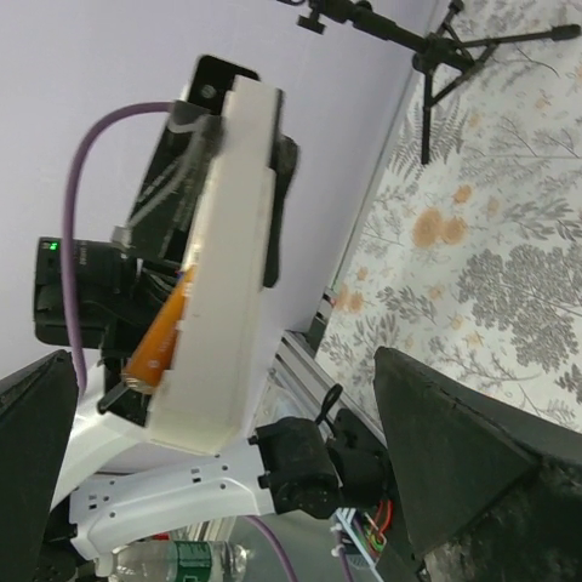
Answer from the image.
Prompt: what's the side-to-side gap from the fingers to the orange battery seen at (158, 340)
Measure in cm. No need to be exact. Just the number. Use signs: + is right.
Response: -2

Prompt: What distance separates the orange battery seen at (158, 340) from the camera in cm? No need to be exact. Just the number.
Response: 15

